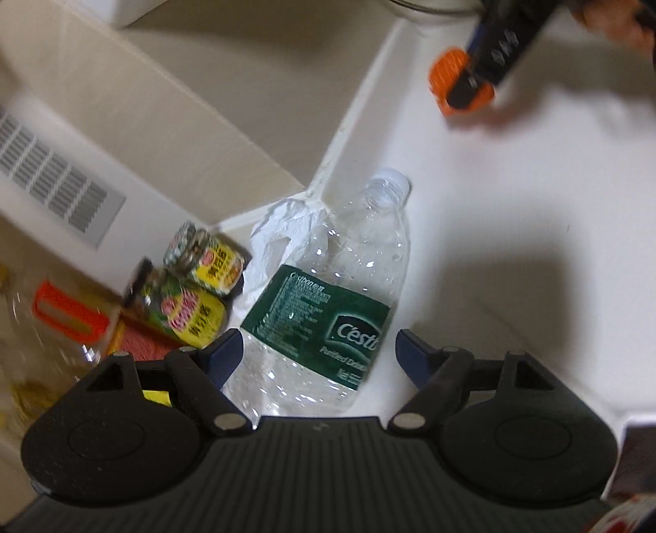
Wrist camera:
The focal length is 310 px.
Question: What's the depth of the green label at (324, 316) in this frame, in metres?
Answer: 0.184

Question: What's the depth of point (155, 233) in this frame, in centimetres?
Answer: 36.7

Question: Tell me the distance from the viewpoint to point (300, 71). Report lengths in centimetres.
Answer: 24.6

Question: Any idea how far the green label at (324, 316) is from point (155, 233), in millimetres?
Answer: 296

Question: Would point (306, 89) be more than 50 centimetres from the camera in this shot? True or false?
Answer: False

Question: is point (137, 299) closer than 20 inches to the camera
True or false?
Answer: True

